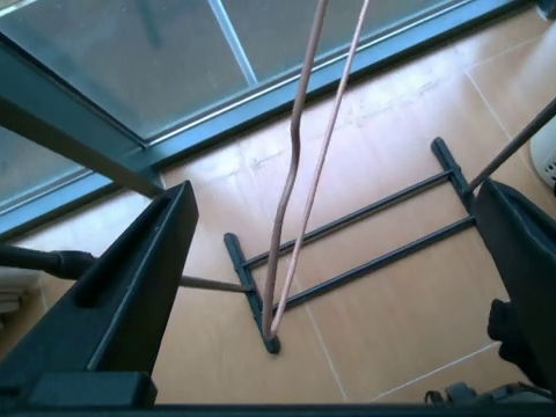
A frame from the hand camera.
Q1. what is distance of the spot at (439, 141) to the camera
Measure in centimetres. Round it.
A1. The depth is 116 centimetres.

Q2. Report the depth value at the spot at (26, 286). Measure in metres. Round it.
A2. Around 1.30 metres.

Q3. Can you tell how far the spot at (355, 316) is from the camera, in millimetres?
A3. The camera is 1108 millimetres from the spot at (355, 316).

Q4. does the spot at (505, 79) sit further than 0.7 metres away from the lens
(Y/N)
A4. Y.

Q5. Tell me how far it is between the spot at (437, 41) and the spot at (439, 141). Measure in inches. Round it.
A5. It comes to 15 inches.

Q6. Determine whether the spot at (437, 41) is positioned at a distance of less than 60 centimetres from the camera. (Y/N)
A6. N.

